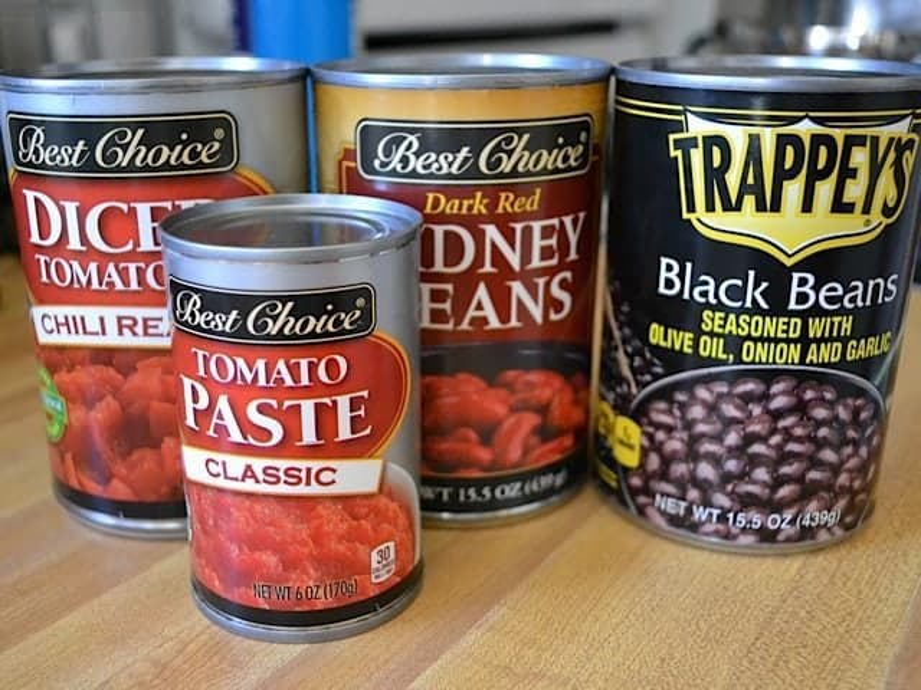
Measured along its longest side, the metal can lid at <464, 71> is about seventy-four millimetres.
